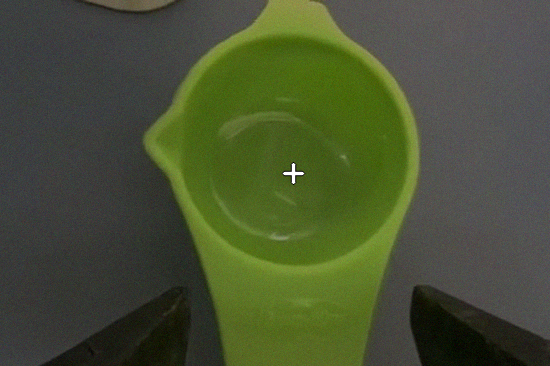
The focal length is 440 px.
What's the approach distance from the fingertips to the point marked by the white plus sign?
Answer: 3 centimeters
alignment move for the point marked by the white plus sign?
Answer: left 0 centimeters, then up 3 centimeters
